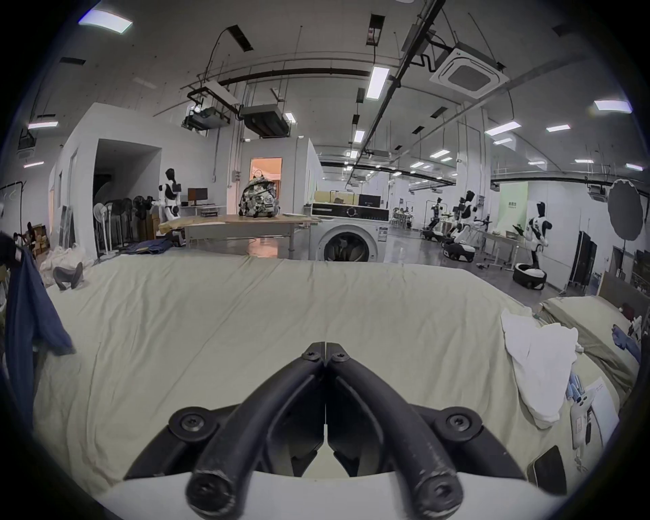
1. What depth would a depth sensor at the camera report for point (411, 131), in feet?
about 21.8 ft
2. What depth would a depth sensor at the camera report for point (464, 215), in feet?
about 11.1 ft
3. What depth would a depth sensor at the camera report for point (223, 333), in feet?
about 1.2 ft
